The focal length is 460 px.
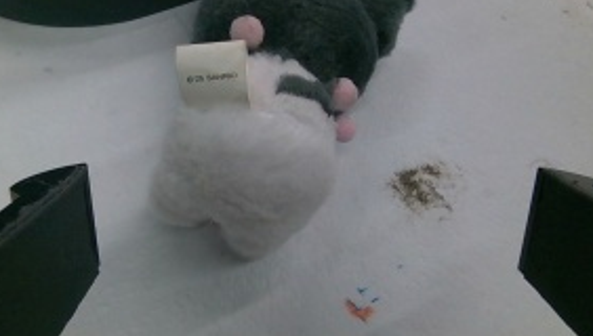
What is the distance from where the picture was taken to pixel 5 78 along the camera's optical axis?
6.73 inches

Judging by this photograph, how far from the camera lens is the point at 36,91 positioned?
0.558ft

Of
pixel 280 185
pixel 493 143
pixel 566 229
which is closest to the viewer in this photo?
pixel 566 229

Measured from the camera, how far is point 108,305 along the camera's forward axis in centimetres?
13.4

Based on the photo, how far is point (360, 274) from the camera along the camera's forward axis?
5.97 inches

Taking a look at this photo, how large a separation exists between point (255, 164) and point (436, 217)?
0.085 metres

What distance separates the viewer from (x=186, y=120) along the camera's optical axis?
111 mm

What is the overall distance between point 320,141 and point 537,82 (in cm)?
14.2

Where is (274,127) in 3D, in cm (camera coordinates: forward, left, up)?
(11.1, 0.6, 1.0)

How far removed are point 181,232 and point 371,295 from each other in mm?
65

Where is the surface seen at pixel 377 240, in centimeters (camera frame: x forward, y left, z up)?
(15.9, -2.7, -2.5)

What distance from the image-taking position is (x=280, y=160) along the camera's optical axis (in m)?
0.111

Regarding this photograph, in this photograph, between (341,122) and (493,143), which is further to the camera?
(493,143)

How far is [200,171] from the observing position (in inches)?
4.38

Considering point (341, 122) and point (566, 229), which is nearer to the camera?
point (566, 229)

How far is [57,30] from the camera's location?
188mm

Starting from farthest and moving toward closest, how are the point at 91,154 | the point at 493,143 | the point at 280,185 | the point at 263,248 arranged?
the point at 493,143, the point at 91,154, the point at 263,248, the point at 280,185

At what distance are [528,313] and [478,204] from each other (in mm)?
40

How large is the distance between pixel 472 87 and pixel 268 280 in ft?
0.415

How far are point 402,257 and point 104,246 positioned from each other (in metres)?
0.099

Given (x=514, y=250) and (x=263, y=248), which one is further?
(x=514, y=250)

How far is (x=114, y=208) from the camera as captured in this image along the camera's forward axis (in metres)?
0.150

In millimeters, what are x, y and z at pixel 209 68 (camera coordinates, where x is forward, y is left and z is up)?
(109, 21, 24)
